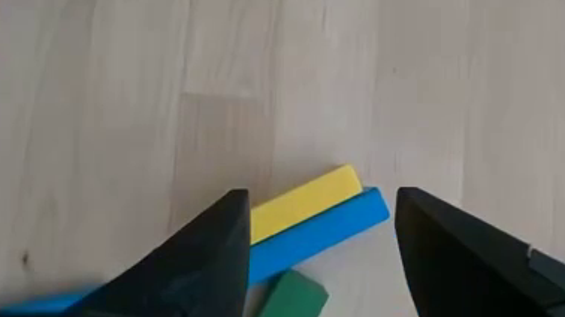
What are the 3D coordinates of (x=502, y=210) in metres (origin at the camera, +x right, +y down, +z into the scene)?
(0.108, 0.025, 0.242)

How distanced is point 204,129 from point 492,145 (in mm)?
143

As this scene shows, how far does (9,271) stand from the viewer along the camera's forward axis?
0.223 metres

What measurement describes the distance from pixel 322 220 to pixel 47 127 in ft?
0.448

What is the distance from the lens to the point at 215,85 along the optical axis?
0.234 m

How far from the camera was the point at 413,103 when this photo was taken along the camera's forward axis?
24.1cm

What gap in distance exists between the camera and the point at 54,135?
0.746 feet

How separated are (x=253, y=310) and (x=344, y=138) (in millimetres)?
92

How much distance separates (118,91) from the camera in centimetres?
23.0

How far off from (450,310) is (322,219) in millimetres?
130

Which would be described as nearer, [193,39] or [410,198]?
[410,198]

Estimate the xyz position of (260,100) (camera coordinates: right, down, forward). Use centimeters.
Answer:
(-1.1, -2.8, 23.5)

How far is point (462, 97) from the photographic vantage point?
9.56 inches

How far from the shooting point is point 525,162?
9.59 inches

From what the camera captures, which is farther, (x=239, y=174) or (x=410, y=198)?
(x=239, y=174)

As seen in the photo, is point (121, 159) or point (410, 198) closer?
point (410, 198)

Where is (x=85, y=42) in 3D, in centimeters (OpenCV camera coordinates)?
(-9.6, -5.6, 23.0)

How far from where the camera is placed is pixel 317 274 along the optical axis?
234 millimetres

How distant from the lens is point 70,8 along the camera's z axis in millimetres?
230

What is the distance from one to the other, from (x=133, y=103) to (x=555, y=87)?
21.1 centimetres

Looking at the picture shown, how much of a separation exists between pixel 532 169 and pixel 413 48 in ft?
0.278
